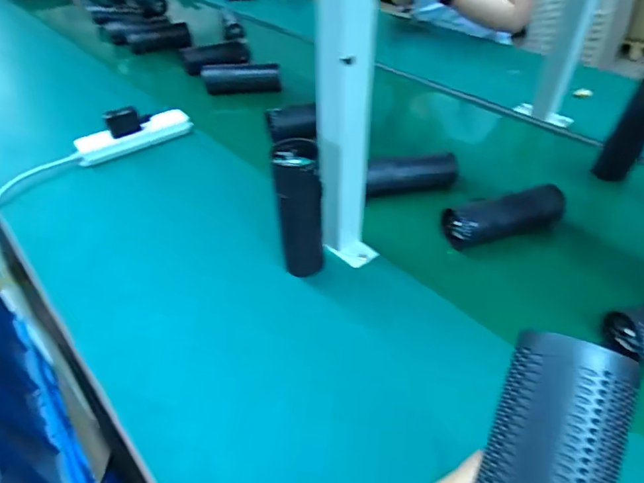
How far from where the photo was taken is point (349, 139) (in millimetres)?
477

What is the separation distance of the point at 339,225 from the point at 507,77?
2.919ft

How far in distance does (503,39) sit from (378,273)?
103.2 cm

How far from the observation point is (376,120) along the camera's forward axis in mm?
1417

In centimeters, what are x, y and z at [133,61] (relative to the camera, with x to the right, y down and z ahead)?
(-50.7, -48.3, 119.6)

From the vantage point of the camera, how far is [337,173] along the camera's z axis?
1.636 feet

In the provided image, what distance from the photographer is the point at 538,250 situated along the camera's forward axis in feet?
1.997

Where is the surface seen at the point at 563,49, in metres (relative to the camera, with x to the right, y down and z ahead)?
(0.421, -0.334, 0.775)

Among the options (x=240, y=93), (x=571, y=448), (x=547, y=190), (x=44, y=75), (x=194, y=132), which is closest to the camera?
(x=571, y=448)

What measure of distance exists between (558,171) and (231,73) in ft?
2.212

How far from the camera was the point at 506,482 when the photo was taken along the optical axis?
0.192 meters

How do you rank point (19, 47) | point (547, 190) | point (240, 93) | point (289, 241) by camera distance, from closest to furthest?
point (289, 241) < point (547, 190) < point (240, 93) < point (19, 47)

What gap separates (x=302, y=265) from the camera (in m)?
0.540

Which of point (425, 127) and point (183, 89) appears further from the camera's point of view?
point (425, 127)

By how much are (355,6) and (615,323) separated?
41.6cm

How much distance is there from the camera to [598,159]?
74.0cm

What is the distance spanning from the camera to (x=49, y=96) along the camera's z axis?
41.89 inches

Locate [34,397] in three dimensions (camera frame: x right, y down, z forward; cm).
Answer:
(-49.1, 26.7, 76.2)

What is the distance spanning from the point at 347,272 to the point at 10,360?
2.045 feet

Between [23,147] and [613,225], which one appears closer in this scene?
[613,225]

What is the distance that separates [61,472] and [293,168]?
60.7 cm

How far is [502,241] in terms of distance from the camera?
624 millimetres

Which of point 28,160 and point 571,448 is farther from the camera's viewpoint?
point 28,160
